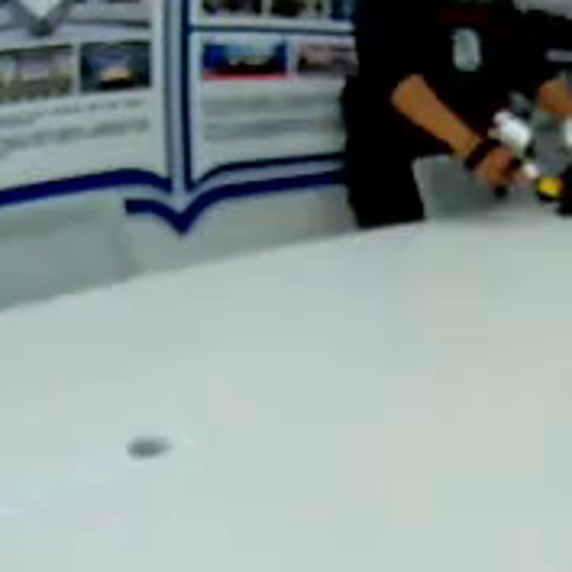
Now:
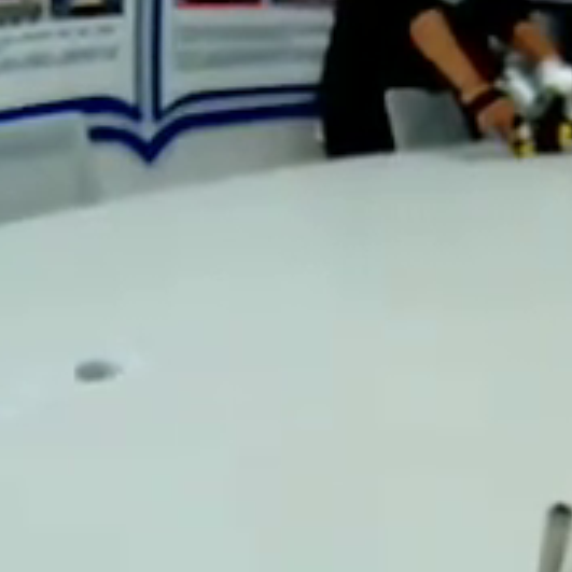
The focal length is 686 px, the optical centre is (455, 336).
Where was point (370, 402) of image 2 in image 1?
[411, 472]
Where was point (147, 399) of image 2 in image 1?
[196, 473]
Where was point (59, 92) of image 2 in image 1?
[92, 164]
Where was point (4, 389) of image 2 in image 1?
[57, 463]
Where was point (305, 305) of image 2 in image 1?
[345, 379]
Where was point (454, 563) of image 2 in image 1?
out of view
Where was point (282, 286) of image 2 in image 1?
[322, 360]
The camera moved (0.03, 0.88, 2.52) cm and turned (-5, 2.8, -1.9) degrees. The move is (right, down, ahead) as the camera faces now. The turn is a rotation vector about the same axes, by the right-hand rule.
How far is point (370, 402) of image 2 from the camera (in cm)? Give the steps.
In image 1: (411, 472)
Lens distortion: small
With the camera's turn undone = (411, 472) rotated by (5, -2.8, 1.9) degrees = (375, 409)
Disparity in y = 409 - 402 = 7 px, too small to triangulate
Depth ≈ 48.1 cm
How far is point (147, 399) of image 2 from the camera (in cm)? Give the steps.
In image 1: (196, 473)
Lens distortion: too large to triangulate
Depth ≈ 45.8 cm
